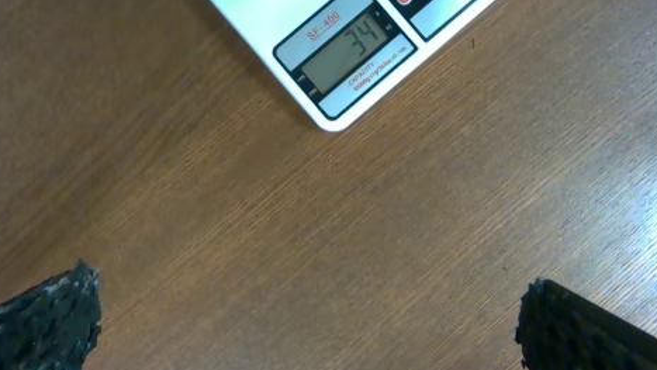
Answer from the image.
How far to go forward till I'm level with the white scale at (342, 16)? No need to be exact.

about 20 centimeters

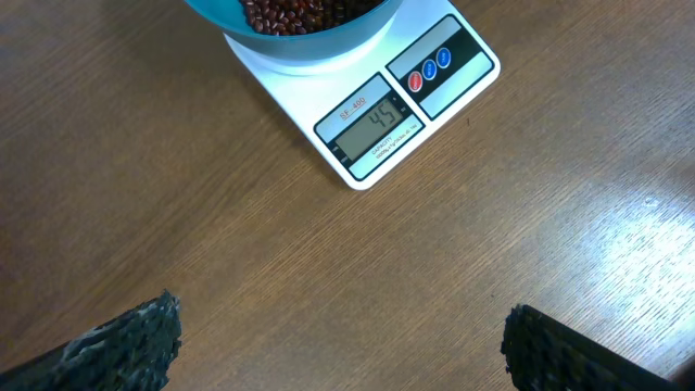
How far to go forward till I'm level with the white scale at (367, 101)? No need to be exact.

about 20 centimeters

